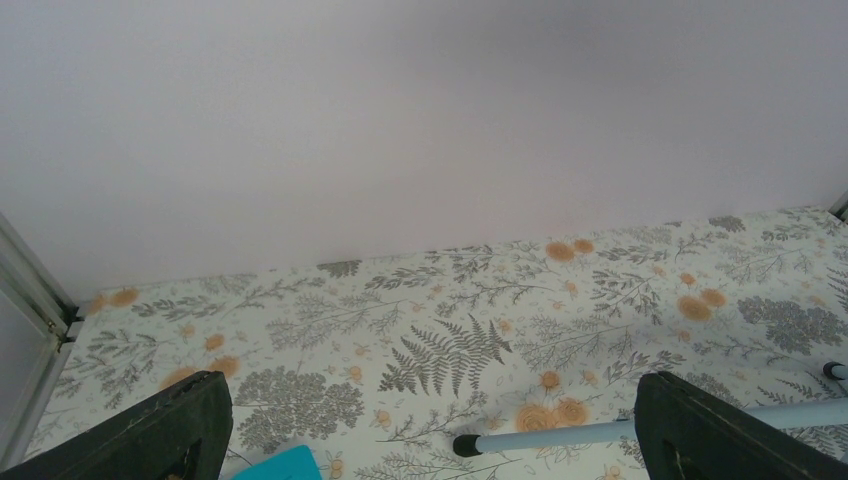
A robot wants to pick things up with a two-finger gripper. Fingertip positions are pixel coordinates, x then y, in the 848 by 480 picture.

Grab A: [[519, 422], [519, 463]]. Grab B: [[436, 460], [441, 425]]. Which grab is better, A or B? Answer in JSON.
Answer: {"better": "A", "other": "misses"}

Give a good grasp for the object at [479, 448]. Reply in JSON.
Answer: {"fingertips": [[532, 422], [533, 459]]}

